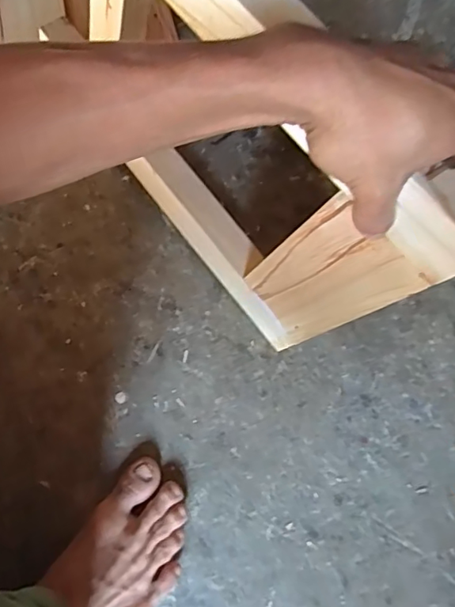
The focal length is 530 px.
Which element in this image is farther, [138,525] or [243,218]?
[243,218]

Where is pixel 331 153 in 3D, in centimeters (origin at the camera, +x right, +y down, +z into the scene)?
(5.1, -7.8, 28.0)

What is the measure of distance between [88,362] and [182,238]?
0.573 feet

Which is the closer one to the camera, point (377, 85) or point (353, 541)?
point (377, 85)

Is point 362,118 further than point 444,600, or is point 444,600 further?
point 444,600

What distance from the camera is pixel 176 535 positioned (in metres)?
0.49

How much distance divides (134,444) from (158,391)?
57mm

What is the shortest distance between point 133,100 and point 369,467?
0.46 meters

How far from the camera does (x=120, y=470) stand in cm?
51.3

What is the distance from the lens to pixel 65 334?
1.773ft

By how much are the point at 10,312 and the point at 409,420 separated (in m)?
0.43

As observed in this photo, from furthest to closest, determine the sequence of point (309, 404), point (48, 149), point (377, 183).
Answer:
point (309, 404), point (377, 183), point (48, 149)

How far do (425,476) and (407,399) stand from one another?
74mm

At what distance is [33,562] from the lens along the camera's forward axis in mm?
470

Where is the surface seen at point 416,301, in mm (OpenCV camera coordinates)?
(204, -6, 635)

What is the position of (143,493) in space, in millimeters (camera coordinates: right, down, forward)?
(-81, 173, 495)

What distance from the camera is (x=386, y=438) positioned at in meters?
0.58

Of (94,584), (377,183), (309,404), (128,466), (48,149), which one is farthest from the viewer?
(309,404)

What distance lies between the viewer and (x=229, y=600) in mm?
510

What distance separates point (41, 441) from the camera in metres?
0.51

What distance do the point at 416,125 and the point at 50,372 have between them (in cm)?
40.8

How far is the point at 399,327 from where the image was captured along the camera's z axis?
0.62 meters

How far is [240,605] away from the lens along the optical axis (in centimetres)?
51.0
